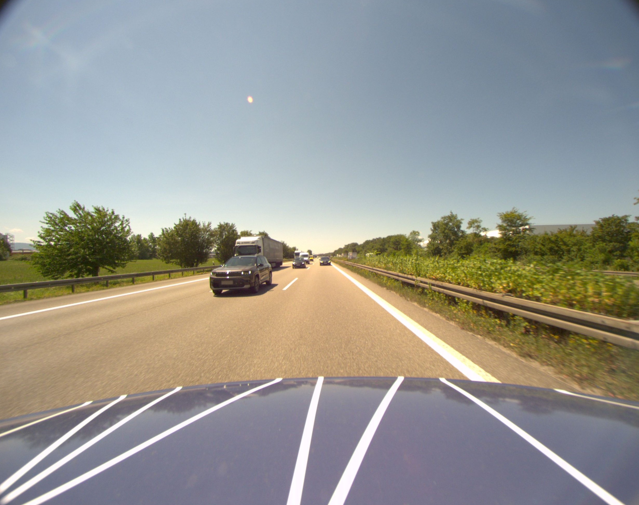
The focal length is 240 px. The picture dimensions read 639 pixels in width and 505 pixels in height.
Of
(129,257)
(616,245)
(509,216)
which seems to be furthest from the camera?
(616,245)

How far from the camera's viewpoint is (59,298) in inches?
442

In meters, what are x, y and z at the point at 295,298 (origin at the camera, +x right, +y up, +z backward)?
(-0.97, -1.83, -9.37)

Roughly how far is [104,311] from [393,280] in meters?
11.2

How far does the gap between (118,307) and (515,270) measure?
40.7 ft

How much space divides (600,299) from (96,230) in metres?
26.4

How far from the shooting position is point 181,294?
11.4 m

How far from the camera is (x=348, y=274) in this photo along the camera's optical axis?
1952 cm

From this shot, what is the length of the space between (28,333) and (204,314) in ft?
12.6

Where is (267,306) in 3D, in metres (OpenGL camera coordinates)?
(-1.75, -1.83, -7.88)

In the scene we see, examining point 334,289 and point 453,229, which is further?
point 453,229

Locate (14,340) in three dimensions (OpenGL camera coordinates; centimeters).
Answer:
(-675, -195, -523)

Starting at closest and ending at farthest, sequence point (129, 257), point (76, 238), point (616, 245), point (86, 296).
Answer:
point (86, 296), point (76, 238), point (129, 257), point (616, 245)

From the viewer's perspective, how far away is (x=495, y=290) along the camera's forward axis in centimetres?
496

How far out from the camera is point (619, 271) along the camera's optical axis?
64.8 ft

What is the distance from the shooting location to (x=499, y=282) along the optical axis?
4775 millimetres

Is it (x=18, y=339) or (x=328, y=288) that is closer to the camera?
(x=18, y=339)

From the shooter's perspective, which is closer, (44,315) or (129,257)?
(44,315)

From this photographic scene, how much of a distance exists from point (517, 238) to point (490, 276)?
33.9 m

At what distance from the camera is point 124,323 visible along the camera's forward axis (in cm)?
636

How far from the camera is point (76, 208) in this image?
18973 millimetres

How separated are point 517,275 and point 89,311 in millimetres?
12671

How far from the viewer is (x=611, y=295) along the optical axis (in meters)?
3.35
